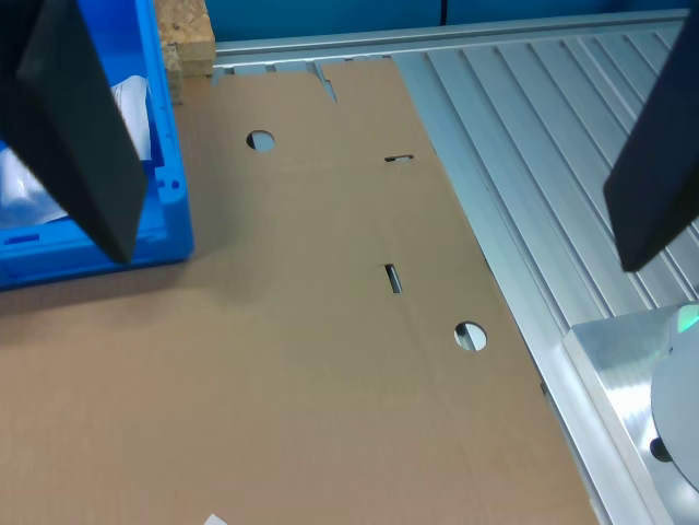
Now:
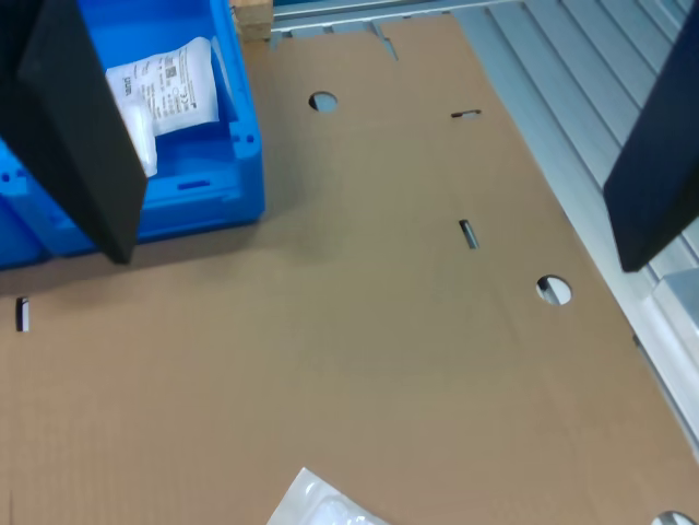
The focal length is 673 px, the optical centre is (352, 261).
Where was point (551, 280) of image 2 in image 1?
[468, 326]
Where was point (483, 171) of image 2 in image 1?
[411, 216]
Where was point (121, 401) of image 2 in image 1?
[35, 441]
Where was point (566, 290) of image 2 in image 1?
[482, 336]
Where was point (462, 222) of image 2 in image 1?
[388, 266]
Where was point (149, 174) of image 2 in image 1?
hidden
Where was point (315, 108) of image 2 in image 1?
[252, 147]
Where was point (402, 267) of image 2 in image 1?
[326, 310]
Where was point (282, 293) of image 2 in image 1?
[206, 333]
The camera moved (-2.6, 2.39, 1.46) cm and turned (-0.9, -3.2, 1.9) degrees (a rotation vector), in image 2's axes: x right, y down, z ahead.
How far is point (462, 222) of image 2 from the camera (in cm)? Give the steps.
In image 1: (388, 266)
Lens distortion: small
With the camera's turn undone = (388, 266) rotated by (0.9, 3.2, -1.9) degrees = (426, 254)
Shift in x = 426 - 462 = -36 px
Pixels from centre = 426 - 352 = 74 px
Depth = (focal length * move right - pixels from centre * move ahead) / shift = (673 * (-2.6) - 74 * 1.46) / (-36) = (-1749.8 - 108.04) / (-36) = -1857.84 / (-36) = 51.6 cm
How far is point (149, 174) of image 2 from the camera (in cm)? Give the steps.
In image 1: hidden, so can't triangulate
Depth ~ 46.0 cm
